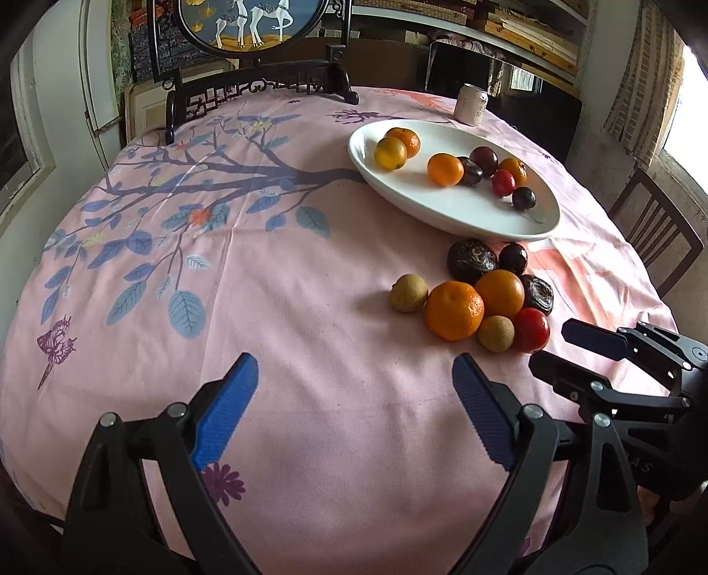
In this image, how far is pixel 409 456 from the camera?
0.119 meters

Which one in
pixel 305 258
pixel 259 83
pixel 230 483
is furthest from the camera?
pixel 259 83

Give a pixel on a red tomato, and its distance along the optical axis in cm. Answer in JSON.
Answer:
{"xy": [531, 330], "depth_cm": 15.1}

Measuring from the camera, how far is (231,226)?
21.6 cm

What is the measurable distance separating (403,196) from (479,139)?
246mm

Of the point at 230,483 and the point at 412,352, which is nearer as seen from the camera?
the point at 230,483

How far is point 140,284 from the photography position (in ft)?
0.557

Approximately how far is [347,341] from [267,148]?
0.280 m

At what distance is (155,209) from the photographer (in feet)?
0.756

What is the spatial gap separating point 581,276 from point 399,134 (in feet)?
0.861

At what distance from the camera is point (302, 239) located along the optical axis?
213 mm

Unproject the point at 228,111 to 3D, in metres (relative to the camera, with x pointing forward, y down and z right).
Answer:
(0.418, -0.334, -0.247)

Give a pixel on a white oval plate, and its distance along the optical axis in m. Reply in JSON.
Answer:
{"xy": [468, 212], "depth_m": 0.251}

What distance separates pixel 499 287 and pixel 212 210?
9.96 inches

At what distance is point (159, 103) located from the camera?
2.767ft

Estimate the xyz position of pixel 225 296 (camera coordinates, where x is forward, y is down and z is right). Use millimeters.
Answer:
(173, 11, -88)

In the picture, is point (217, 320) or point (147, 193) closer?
point (217, 320)

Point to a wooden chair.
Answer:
(654, 239)

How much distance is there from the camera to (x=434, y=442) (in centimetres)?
12.5

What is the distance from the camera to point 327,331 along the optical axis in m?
0.165
